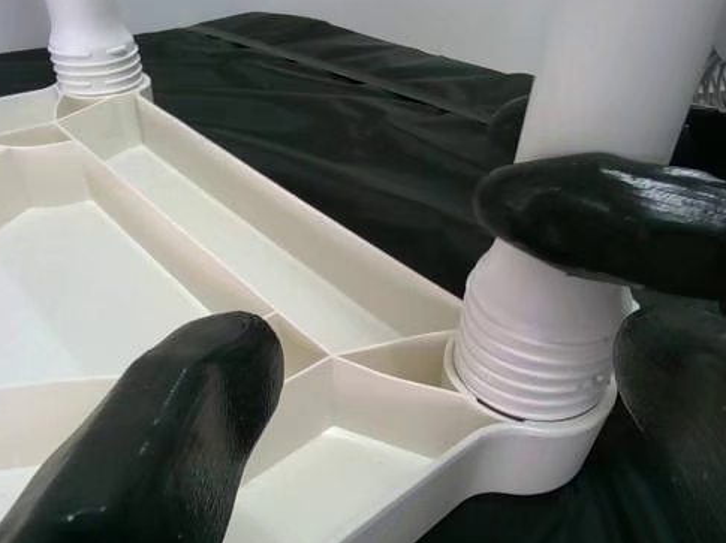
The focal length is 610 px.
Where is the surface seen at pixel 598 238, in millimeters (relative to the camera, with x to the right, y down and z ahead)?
(46, -7, 118)

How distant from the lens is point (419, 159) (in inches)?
14.82

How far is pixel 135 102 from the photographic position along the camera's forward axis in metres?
0.362

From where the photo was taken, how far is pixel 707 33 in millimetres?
123

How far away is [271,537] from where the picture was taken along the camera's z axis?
0.162m

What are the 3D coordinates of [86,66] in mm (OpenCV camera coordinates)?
(-149, -111, 342)

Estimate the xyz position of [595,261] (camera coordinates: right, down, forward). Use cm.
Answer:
(4.7, -0.2, 12.1)

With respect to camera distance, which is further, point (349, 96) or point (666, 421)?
point (349, 96)

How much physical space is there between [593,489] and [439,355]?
6.4 cm

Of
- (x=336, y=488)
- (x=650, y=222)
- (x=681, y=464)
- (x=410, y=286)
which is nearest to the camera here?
(x=681, y=464)

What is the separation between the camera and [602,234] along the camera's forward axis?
0.385 feet

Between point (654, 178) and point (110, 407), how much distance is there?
0.101 meters

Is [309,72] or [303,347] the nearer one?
[303,347]

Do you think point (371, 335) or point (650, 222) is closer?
point (650, 222)

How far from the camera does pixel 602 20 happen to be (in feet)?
0.401

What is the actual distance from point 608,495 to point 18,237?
278 millimetres

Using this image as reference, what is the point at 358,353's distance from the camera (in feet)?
0.629

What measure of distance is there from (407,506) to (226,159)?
8.16 inches

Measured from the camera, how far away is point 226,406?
0.259ft

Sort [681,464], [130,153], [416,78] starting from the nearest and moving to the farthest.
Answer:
[681,464], [130,153], [416,78]

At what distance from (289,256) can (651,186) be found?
0.624ft

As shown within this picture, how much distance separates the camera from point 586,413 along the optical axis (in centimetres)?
17.3

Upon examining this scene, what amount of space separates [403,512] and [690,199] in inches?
3.91
